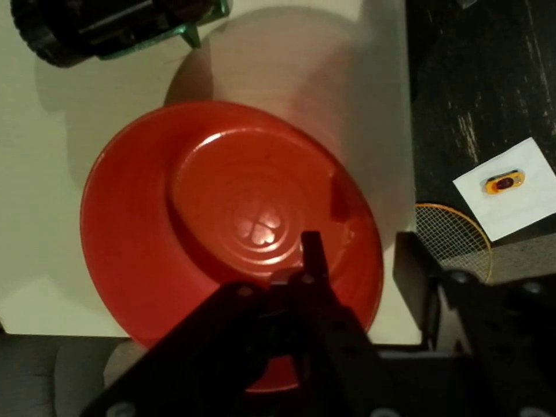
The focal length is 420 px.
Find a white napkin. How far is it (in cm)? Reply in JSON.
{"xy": [507, 210], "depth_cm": 89.1}
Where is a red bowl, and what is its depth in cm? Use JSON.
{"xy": [214, 181], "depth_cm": 19.7}
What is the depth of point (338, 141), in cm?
17.9
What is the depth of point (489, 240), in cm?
92.1
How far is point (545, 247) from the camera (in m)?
1.326
